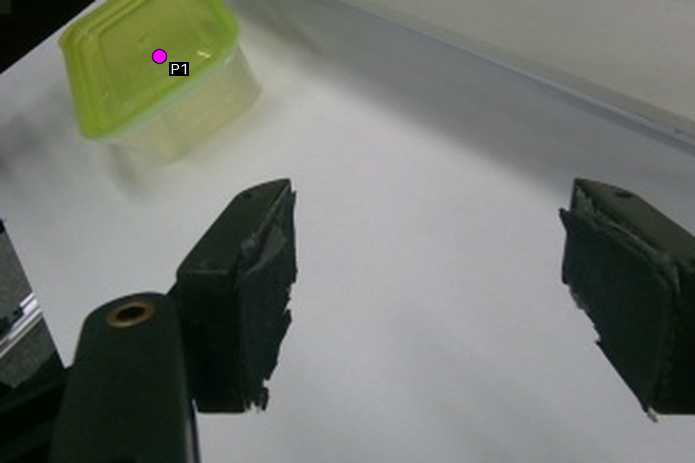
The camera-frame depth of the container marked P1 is 12.1 inches.
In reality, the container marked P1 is 4.3 inches wide.
